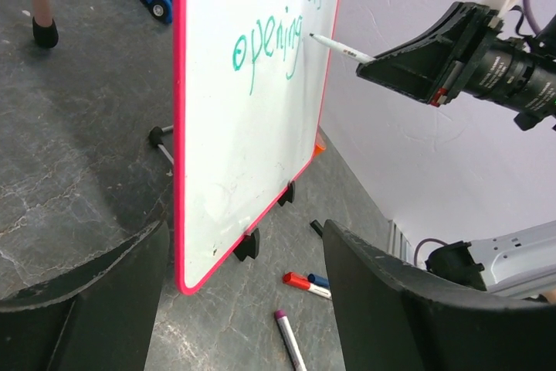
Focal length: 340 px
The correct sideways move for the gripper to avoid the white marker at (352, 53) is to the left.
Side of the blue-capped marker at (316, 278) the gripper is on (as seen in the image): left
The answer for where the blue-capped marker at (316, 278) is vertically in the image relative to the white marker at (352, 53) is down.
